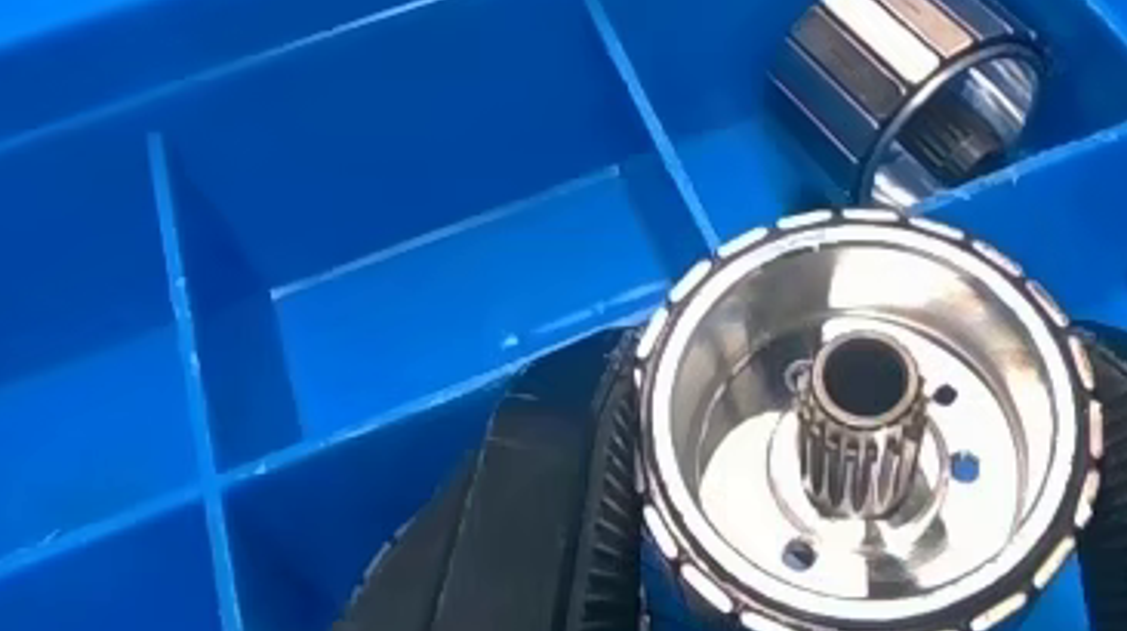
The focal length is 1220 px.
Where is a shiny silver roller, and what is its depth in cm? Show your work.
Location: (906, 75)
Endpoints: (808, 149), (1002, 13)
Size in pixels = sqrt((1002 - 808)^2 + (149 - 13)^2) = 237 px
Physical size ≈ 2.9 cm
Depth = focal length * physical size / size in pixels = 1220 * 2.9 / 237 = 14.9 cm
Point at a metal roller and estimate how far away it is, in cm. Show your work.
Location: (866, 404)
Endpoints: (668, 566), (1065, 318)
Size in pixels = sqrt((1065 - 668)^2 + (566 - 318)^2) = 468 px
Physical size ≈ 3.5 cm
Depth = focal length * physical size / size in pixels = 1220 * 3.5 / 468 = 9.1 cm
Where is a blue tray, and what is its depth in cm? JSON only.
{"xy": [290, 260], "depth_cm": 16.4}
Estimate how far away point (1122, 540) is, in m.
0.09
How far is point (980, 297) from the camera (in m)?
0.09
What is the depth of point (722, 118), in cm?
17.7
